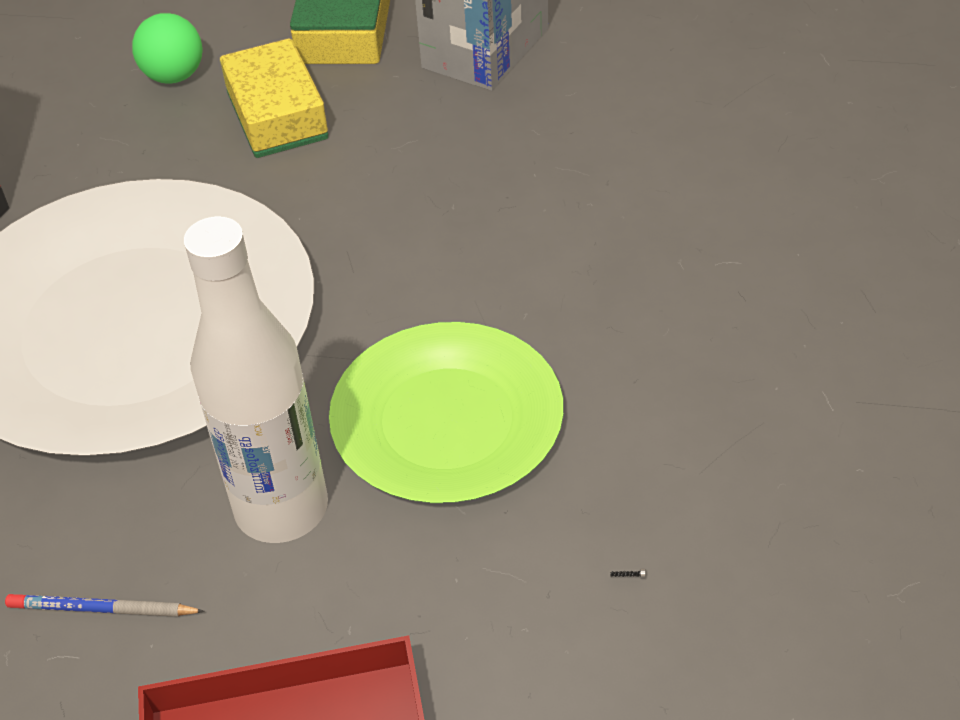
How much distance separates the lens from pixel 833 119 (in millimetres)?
1133

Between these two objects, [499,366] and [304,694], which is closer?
[304,694]

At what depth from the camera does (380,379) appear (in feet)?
3.152

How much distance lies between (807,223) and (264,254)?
0.397 meters

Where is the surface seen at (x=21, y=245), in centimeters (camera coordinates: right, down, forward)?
(-33.6, -8.4, 105.5)

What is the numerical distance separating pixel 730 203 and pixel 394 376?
297mm

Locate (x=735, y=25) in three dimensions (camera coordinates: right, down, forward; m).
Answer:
(0.217, -0.284, 1.222)

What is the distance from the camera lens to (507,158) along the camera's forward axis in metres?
1.120

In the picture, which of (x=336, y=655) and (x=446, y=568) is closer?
(x=336, y=655)

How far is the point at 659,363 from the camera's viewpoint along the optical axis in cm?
97.2

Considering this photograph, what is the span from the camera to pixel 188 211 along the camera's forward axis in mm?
1075

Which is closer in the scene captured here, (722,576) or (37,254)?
(722,576)

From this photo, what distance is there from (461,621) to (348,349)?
23.3 centimetres

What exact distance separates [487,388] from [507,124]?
0.922ft

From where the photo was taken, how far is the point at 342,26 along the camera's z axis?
46.48 inches

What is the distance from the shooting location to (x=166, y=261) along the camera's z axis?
1.055m

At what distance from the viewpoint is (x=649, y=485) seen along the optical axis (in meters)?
0.904

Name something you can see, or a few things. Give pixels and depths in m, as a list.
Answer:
- plate (446, 412): 0.946 m
- pen (99, 605): 0.855 m
